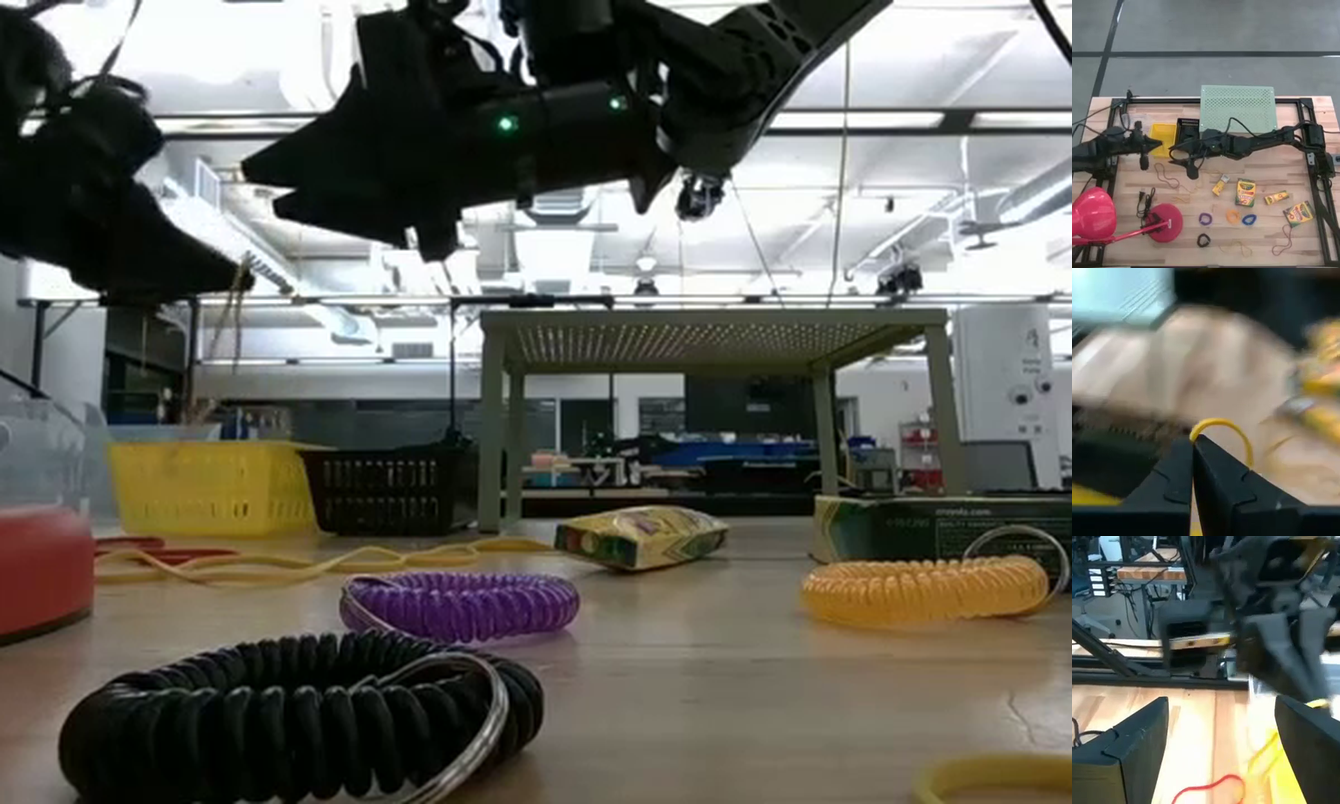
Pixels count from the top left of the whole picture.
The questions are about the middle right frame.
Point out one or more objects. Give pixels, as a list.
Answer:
- thin yellow rubber band [1221, 430]

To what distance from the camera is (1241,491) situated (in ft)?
0.214

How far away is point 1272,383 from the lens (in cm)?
44.7

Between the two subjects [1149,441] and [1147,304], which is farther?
[1149,441]

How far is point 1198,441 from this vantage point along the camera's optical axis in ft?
0.325

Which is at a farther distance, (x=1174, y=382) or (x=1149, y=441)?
(x=1174, y=382)

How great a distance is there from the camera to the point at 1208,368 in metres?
0.474

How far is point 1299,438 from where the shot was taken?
0.350 meters

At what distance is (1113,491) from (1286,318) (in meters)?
0.225

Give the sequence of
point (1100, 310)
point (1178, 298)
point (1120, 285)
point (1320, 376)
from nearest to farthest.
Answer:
point (1178, 298), point (1100, 310), point (1120, 285), point (1320, 376)

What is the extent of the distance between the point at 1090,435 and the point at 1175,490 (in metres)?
0.274

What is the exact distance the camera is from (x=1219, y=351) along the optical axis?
0.528 m

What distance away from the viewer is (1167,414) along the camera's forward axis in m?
0.368

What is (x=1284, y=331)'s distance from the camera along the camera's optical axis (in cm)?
11.7

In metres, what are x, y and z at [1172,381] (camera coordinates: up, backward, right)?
(0.032, -0.435, -0.053)

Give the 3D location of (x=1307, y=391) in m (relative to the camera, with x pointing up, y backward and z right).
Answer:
(0.016, -0.428, 0.143)

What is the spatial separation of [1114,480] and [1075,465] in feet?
0.160
